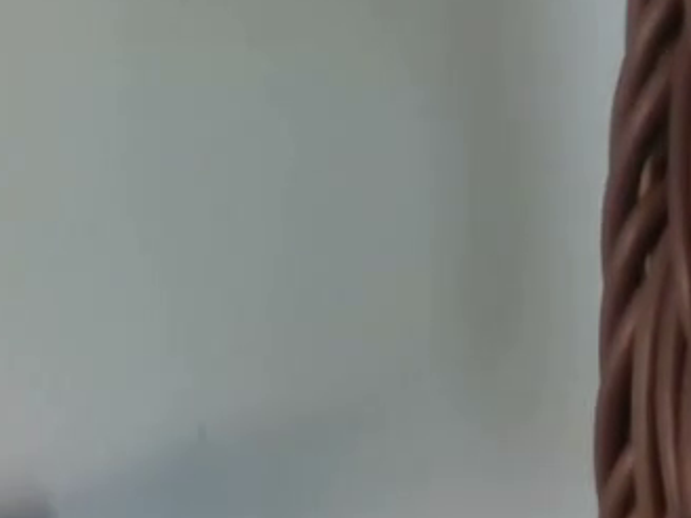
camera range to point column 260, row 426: 0.309 m
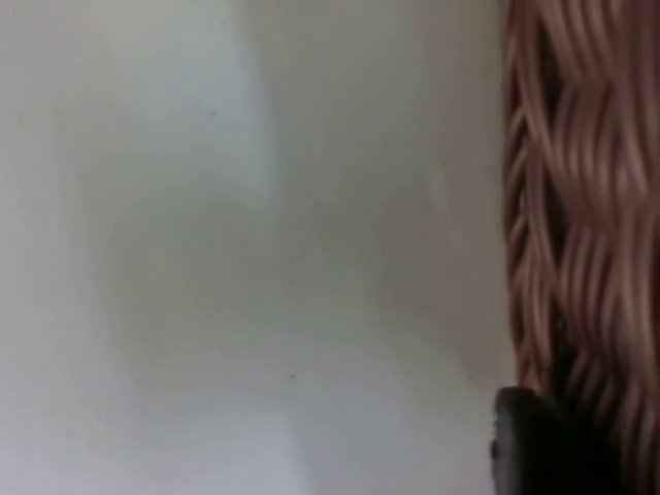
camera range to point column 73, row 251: 0.113 m
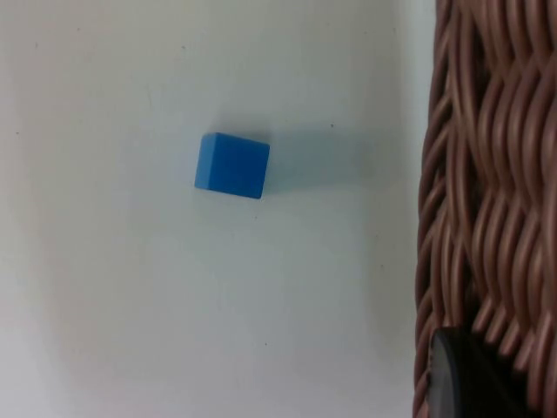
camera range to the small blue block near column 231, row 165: 0.267 m
